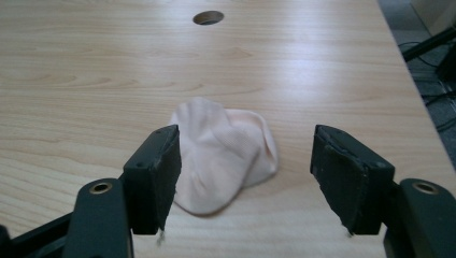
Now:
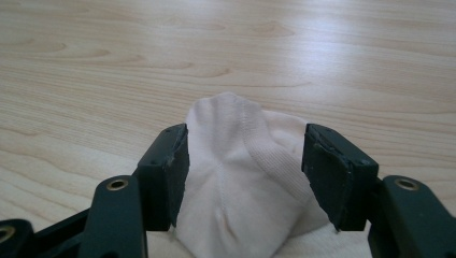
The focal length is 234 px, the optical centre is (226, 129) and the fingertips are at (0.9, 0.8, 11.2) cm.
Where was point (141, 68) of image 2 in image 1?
[135, 88]
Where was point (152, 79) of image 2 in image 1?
[144, 95]
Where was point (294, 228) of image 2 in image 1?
[245, 179]
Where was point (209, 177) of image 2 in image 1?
[186, 154]
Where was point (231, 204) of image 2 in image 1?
[202, 169]
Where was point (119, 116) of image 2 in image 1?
[122, 123]
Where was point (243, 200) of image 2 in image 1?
[211, 166]
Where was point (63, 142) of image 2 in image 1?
[80, 144]
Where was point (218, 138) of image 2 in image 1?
[192, 127]
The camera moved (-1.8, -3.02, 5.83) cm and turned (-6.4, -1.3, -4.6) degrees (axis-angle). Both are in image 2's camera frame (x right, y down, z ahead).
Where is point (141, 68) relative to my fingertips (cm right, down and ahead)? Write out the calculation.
In image 1: (135, 88)
Lens distortion: small
With the camera's turn undone = (135, 88) rotated by (6.4, 1.3, 4.6) degrees = (143, 54)
Disparity in y = 54 − 68 = -14 px
Pixels from centre = 54 − 129 = -75 px
Depth = (focal length × move down − pixels from centre × move ahead) / disparity = (234 × (-3.02) − (-75) × 5.83) / (-14) = (-706.68 − (-437.25)) / (-14) = -269.43 / (-14) = 19.2 cm
Right of the camera = (x − centre x) × depth / focal length = (141 − 226) × 19.2 / 234 = -7.0 cm
Down from the camera = (y − centre y) × depth / focal length = (68 − 129) × 19.2 / 234 = -5.0 cm
Offset = (right, down, depth) − fingertips = (-7.0, -5.0, 19.2) − (0.9, 0.8, 11.2) = (-7.9, -5.8, 8.0) cm
If I closed now, would that point be between the fingertips? no
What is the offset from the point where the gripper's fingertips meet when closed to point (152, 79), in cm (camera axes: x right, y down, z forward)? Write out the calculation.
In image 1: (144, 95)
Lens distortion: small
With the camera's turn undone = (144, 95) rotated by (6.4, 1.3, 4.6) degrees = (152, 62)
Disparity in y = 62 − 79 = -17 px
Pixels from centre = 62 − 129 = -67 px
Depth = (focal length × move down − pixels from centre × move ahead) / disparity = (234 × (-3.02) − (-67) × 5.83) / (-17) = (-706.68 − (-390.61)) / (-17) = -316.07 / (-17) = 18.6 cm
Right of the camera = (x − centre x) × depth / focal length = (152 − 226) × 18.6 / 234 = -5.9 cm
Down from the camera = (y − centre y) × depth / focal length = (79 − 129) × 18.6 / 234 = -4.0 cm
Offset = (right, down, depth) − fingertips = (-5.9, -4.0, 18.6) − (0.9, 0.8, 11.2) = (-6.8, -4.8, 7.4) cm
If I closed now, would that point be between the fingertips? no
